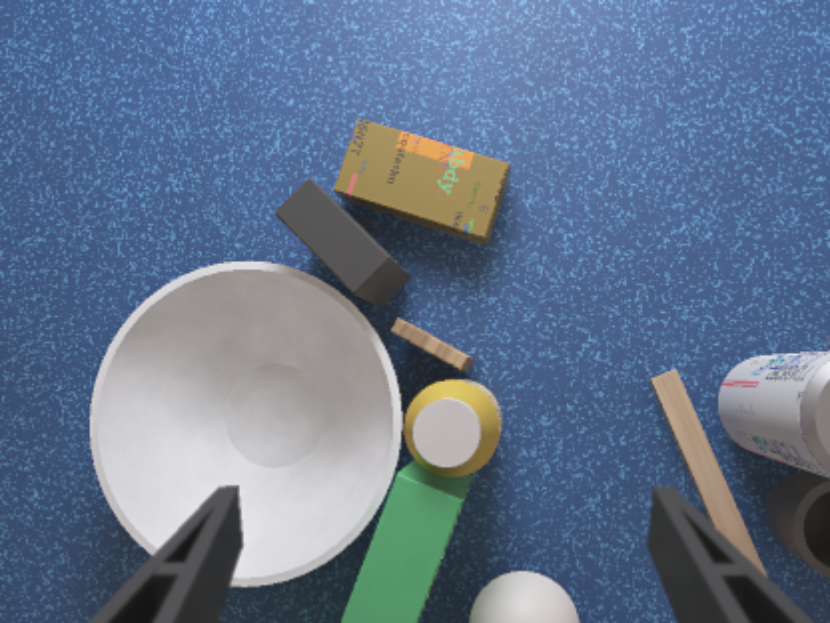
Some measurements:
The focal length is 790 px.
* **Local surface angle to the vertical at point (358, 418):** 46 deg
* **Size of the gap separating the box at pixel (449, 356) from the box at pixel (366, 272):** 19mm
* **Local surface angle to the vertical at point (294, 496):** 48 deg
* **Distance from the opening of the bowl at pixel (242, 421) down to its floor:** 53mm
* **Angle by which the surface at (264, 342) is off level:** 41 deg
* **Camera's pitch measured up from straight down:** 9 deg
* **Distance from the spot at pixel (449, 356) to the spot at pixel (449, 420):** 49mm
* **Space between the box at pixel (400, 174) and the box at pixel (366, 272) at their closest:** 5mm
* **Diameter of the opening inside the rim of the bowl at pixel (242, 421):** 155mm
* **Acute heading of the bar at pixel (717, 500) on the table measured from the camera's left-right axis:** 68 deg
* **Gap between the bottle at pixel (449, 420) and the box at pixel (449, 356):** 5mm
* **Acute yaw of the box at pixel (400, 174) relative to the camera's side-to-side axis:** 19 deg
